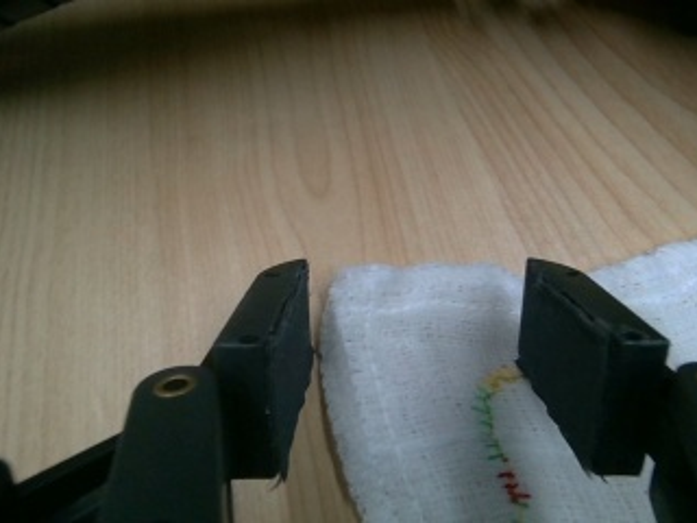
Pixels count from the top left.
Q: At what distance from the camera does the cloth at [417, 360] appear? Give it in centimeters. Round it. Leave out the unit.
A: 11
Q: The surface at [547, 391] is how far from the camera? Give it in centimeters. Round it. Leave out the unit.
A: 8
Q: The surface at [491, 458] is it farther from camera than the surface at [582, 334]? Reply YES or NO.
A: YES.
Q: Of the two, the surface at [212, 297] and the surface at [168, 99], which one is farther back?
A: surface at [168, 99]
